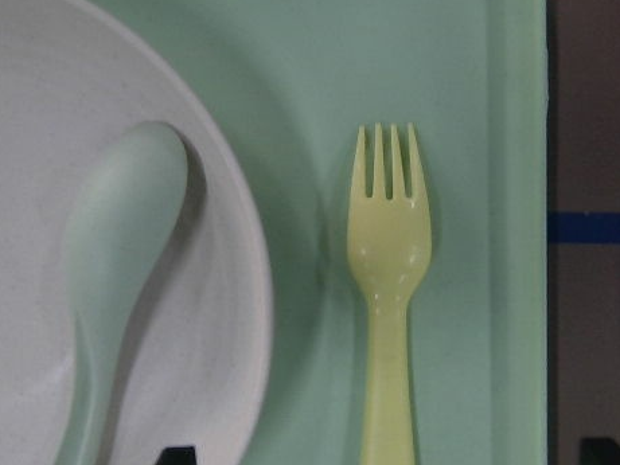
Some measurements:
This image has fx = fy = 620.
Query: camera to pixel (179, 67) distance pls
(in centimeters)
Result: 20.2 centimeters
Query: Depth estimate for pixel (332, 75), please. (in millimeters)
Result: 198 millimeters
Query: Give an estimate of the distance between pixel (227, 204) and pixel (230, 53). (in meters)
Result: 0.051 meters
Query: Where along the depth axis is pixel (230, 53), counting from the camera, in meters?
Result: 0.200 meters
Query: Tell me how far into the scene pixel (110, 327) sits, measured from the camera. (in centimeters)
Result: 20.5 centimeters
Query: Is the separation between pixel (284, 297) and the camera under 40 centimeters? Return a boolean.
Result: true
